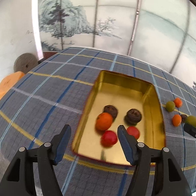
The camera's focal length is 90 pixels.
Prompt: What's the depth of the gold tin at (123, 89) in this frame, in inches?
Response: 12

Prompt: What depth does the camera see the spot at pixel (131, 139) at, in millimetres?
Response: 82

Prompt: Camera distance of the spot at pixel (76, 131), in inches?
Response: 5

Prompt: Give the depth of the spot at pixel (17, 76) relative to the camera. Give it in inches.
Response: 22

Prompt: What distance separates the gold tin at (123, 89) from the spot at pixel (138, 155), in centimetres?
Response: 25

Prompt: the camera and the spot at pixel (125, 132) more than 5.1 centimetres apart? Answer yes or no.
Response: Yes.

